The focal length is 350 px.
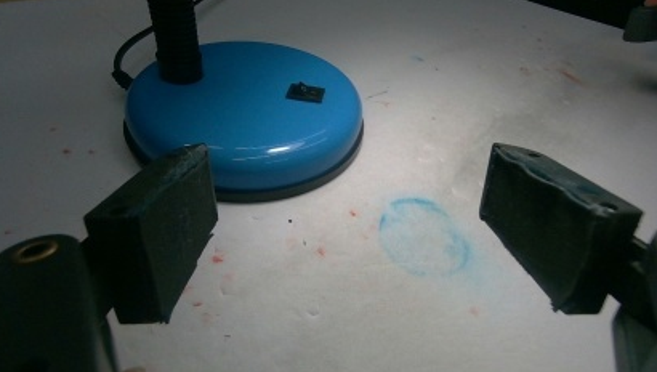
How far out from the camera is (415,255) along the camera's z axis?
6.54 inches

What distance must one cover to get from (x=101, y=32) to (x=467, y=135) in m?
0.303

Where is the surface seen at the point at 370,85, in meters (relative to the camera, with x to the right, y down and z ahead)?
(0.034, -0.080, 0.277)

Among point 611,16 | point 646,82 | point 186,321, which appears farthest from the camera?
point 611,16

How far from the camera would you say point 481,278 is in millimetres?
160

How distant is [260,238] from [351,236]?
0.144 ft

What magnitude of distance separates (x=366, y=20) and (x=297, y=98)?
0.740 ft

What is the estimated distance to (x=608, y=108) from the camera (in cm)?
29.5

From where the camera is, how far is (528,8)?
19.17 inches

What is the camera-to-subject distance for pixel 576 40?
1.349 ft

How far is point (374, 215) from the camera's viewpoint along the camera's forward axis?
7.14 inches

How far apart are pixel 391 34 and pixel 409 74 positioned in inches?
3.36

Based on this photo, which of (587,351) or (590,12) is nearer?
(587,351)

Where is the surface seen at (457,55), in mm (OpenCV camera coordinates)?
(127, -128, 339)

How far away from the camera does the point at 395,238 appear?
0.564 ft

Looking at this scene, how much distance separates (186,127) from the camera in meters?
0.176

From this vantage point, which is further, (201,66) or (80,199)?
(201,66)

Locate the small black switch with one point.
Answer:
(303, 90)
